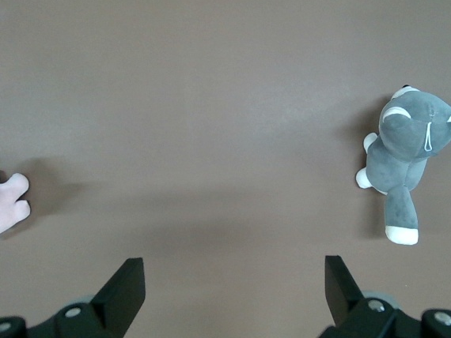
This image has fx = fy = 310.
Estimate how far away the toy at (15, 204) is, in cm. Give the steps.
True size ≈ 10.0 cm
Opposite edges: (15, 174), (15, 224)
Apparent size = 224 - 174 = 50 px
Depth = focal length × true size / apparent size = 310 × 10.0 / 50 = 62.0 cm
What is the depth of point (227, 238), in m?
0.627
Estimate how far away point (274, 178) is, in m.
0.624
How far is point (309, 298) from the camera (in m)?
0.630
